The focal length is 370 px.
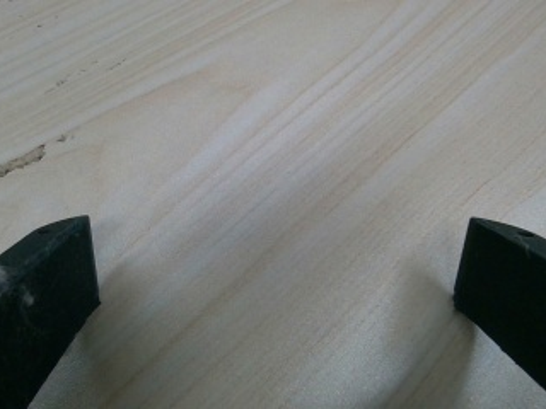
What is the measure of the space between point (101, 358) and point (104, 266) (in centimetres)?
2.5

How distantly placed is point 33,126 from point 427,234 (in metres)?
0.14

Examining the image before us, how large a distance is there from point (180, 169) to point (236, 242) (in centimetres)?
3.2

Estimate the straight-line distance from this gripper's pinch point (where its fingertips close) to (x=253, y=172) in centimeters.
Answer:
2.0

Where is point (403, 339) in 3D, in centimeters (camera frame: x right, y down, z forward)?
(3.4, 3.6, 10.0)

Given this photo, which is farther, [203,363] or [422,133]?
[422,133]

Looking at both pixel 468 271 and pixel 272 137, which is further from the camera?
pixel 272 137

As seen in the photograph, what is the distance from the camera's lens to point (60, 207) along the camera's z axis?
0.365 feet

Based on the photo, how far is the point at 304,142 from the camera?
127 millimetres

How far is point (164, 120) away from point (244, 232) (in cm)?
5.1

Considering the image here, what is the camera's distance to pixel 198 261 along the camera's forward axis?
106mm

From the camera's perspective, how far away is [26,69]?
0.445 ft

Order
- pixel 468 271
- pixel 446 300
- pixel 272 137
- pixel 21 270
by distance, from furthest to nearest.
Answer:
pixel 272 137 → pixel 446 300 → pixel 468 271 → pixel 21 270

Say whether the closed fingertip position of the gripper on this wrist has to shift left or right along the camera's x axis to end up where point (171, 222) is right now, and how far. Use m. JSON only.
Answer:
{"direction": "left", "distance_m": 0.031}

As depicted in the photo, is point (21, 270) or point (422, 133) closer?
point (21, 270)

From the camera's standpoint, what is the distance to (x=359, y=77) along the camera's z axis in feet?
0.46

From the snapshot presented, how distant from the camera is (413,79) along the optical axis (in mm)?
142

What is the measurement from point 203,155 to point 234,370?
0.07 m

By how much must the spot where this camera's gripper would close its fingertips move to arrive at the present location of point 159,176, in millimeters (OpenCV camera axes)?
(-37, -17, 4)

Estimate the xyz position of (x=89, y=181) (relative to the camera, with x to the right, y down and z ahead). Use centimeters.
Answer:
(-6.0, -0.8, 11.6)

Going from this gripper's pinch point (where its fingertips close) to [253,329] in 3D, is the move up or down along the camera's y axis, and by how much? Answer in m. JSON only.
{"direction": "down", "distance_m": 0.026}

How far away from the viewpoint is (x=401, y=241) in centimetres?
11.3

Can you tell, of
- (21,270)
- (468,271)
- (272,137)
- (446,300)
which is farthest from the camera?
(272,137)

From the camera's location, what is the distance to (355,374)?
0.314 ft

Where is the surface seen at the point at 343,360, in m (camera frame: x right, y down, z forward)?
(0.018, 0.040, 0.097)

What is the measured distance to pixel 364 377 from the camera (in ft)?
0.31

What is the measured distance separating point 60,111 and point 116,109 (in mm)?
21
